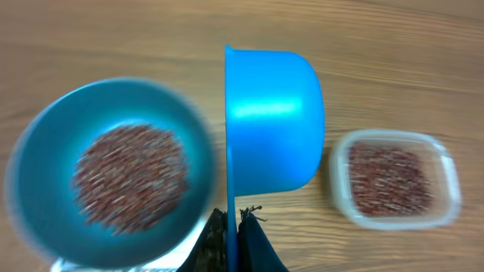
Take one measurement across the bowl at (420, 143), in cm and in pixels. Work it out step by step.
True size ≈ 12.0 cm
Opposite edges: (395, 130), (395, 230)
Size in pixels = 230 - 130 = 100 px
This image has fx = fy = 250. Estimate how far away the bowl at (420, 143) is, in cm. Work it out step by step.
Distance = focal length · true size / size in pixels = 250 · 12.0 / 100 = 30.0 cm
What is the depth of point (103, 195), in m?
0.25
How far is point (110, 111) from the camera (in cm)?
26.3
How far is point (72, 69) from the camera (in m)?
0.33
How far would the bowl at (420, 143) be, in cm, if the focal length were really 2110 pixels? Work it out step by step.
Distance = focal length · true size / size in pixels = 2110 · 12.0 / 100 = 253.2 cm
